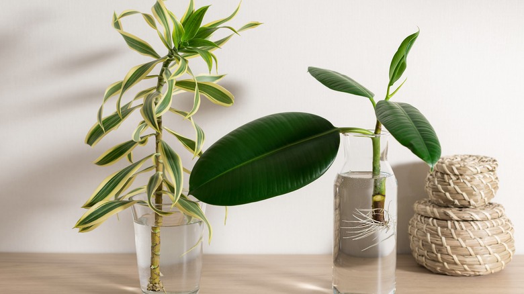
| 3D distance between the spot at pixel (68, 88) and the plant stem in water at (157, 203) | 0.259 m |
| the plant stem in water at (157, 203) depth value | 1.007 m |
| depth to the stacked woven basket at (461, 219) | 1.050 m |
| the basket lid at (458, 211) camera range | 1.052 m |
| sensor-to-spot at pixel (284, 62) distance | 1.141 m |
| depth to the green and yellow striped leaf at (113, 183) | 1.000 m |
